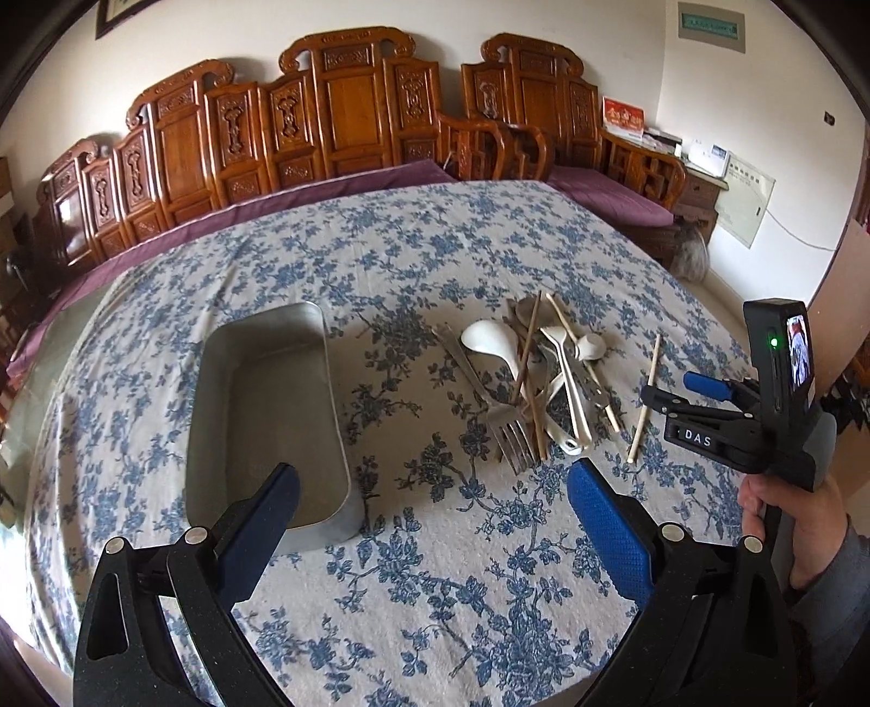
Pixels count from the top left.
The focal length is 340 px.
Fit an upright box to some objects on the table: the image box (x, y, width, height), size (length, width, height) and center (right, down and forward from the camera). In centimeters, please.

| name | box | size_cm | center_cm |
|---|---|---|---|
| white ladle | [461, 319, 59, 62] | [6.7, 3.5, 2.5] | [5.8, -0.6, 31.5] |

